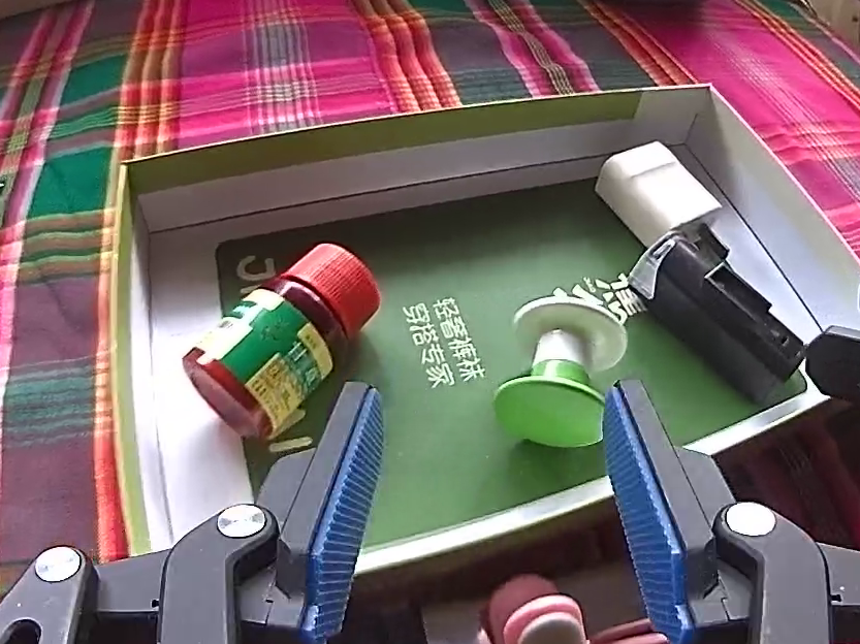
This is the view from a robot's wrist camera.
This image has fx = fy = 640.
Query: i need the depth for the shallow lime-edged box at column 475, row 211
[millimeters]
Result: 242 mm, roughly.
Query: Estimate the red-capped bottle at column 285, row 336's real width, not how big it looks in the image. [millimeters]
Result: Somewhere near 31 mm.
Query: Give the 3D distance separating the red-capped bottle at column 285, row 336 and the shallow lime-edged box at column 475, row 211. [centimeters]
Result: ~10.3 cm
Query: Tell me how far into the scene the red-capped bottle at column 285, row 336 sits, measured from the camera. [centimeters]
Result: Around 15.9 cm.
